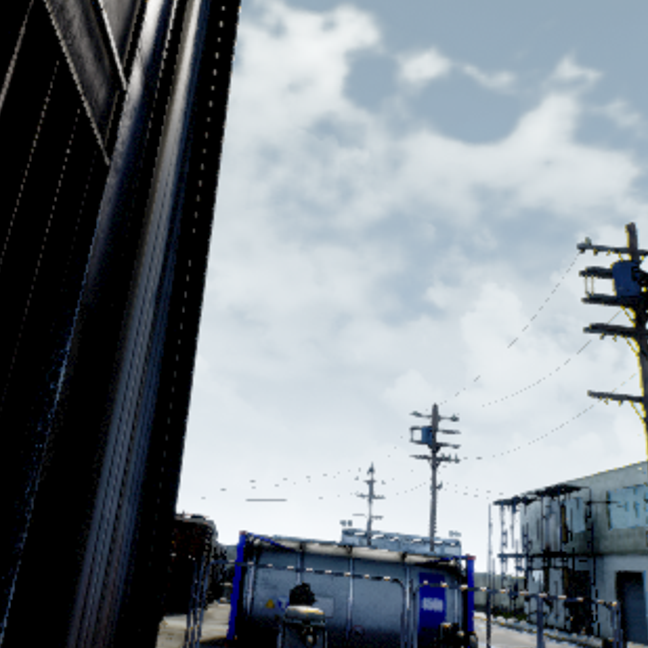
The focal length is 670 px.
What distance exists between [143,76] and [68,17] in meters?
2.63

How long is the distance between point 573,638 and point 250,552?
27716 mm

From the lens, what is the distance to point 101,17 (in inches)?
175

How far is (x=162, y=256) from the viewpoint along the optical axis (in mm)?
8597

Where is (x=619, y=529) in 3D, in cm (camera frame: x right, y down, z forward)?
(1813, 1259, 4335)

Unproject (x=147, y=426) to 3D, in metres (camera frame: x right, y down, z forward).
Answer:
(-2.40, 1.35, 8.94)

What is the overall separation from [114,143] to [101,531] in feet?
13.7

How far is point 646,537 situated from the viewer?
128 feet

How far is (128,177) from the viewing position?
20.9ft

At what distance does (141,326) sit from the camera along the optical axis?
782 cm

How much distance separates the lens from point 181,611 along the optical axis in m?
28.0

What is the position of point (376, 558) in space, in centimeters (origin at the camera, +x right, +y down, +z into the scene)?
(144, 684, 2019)

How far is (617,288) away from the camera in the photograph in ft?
46.4

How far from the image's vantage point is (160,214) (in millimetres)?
8159

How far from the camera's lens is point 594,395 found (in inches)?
550
